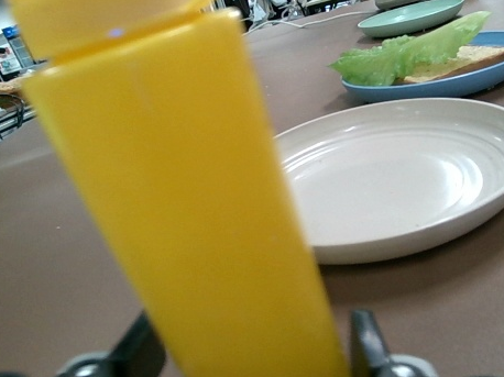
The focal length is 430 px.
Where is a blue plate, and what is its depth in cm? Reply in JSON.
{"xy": [467, 84], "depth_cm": 37.2}
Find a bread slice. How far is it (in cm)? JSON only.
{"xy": [472, 58], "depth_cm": 42.4}
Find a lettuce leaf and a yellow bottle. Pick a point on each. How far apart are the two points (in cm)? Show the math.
Lettuce leaf: at (379, 65), depth ≈ 45.3 cm
Yellow bottle: at (146, 97), depth ≈ 7.5 cm
Difference across the image ≈ 15.7 cm
Depth difference = 45.3 - 7.5 = 37.8 cm
Straight-line distance = sqrt(difference across the image^2 + depth difference^2) = sqrt(15.7^2 + 37.8^2) = 40.9 cm
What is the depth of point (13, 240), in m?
0.376
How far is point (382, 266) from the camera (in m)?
0.210
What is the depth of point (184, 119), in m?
0.078
